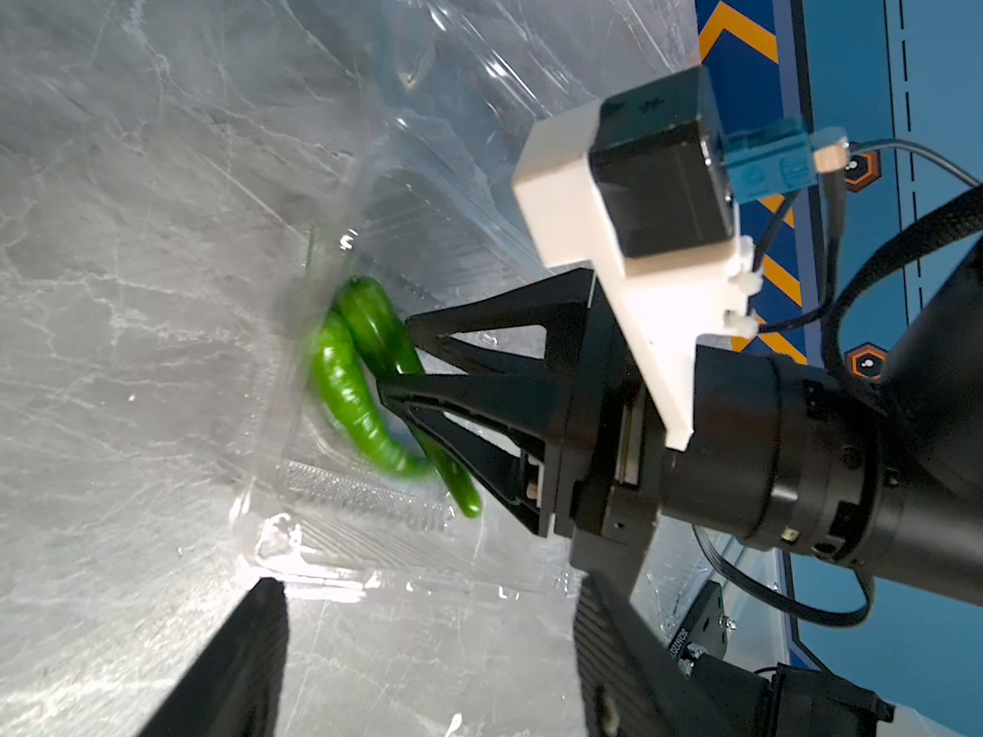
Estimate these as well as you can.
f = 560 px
Question: Say left or right: where is the gripper relative to the curved small green pepper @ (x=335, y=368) in the picture?
Answer: right

Question: Does a forward translation of 84 mm leave the gripper's fingertips short of the point level with the curved small green pepper? Reply YES or NO.
Answer: YES

